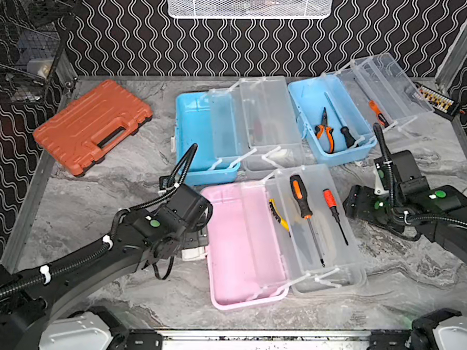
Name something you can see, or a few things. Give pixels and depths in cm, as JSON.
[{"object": "screwdriver bit holder box", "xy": [443, 104], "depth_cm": 113.7}, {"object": "orange handled pliers", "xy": [325, 126], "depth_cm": 109.5}, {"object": "black wire basket", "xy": [18, 42], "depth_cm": 91.9}, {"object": "orange screwdriver in tray", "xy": [374, 106], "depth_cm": 103.5}, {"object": "black handled screwdriver", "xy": [349, 140], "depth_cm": 104.1}, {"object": "red plastic tool case", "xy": [80, 135], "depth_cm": 102.8}]
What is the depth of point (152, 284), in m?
0.842
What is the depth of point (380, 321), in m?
0.806
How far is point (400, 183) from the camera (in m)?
0.658
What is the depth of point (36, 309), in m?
0.424
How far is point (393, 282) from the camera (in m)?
0.847
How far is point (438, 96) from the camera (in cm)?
117.0
